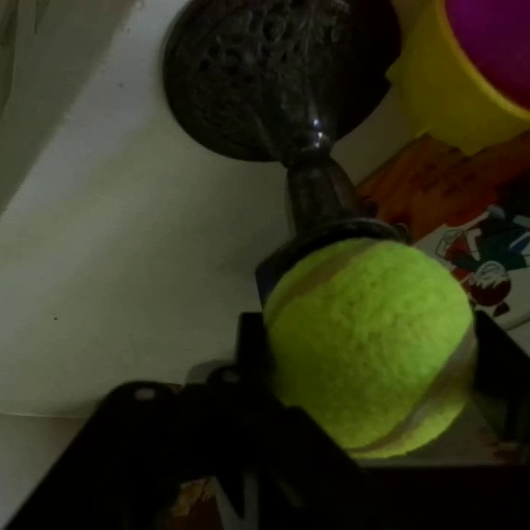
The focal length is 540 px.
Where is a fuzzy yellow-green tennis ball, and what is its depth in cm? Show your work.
Location: (366, 311)
Edge pixels: (274, 359), (474, 336)
Size in pixels = sqrt((474 - 274)^2 + (359 - 336)^2) = 201 px
Real size ≈ 5.2 cm
Distance = focal length * real size / size in pixels = 540 * 5.2 / 201 = 14.0 cm
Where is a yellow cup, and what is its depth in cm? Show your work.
Location: (460, 111)
Edge pixels: (404, 45), (515, 136)
Size in pixels = sqrt((515 - 404)^2 + (136 - 45)^2) = 144 px
Real size ≈ 5.0 cm
Distance = focal length * real size / size in pixels = 540 * 5.0 / 144 = 18.8 cm
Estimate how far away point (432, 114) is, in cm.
18.9
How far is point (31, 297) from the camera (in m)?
0.33
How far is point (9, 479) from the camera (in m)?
0.44
